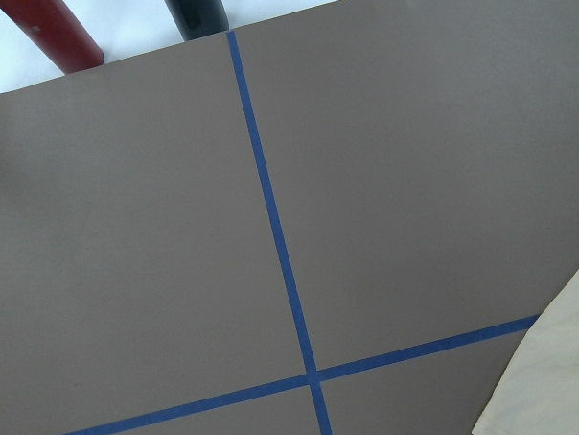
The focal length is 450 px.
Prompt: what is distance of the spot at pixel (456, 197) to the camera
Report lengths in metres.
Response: Depth: 0.447 m.

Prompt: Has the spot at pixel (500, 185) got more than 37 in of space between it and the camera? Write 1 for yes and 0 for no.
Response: 0

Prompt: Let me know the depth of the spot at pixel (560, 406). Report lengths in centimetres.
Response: The spot at pixel (560, 406) sits about 38.2 cm away.

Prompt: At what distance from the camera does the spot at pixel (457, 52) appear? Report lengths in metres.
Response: It's roughly 0.493 m from the lens.

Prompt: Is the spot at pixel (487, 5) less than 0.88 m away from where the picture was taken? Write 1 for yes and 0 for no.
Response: 1

